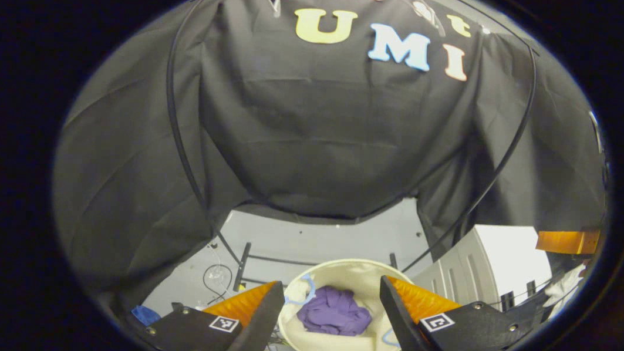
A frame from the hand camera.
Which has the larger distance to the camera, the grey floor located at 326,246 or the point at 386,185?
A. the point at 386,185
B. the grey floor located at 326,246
A. the point at 386,185
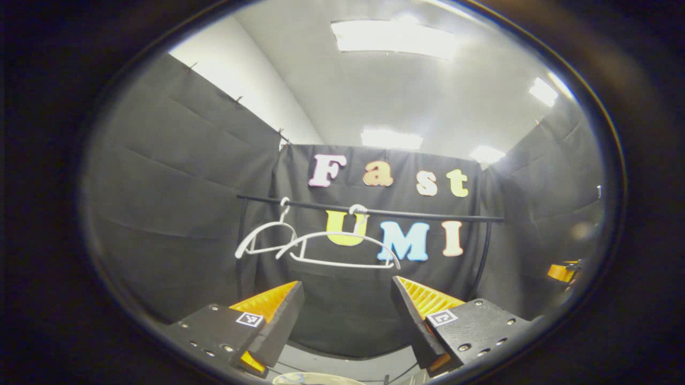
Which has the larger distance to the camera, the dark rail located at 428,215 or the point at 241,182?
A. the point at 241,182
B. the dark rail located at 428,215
A. the point at 241,182
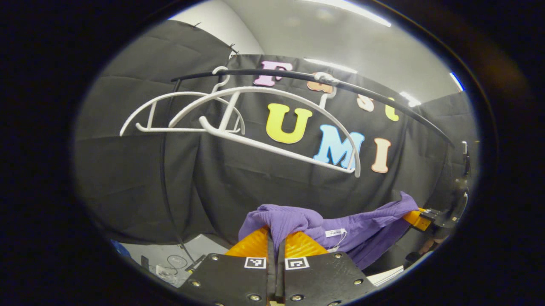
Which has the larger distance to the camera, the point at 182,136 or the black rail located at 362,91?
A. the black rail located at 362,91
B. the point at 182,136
B. the point at 182,136
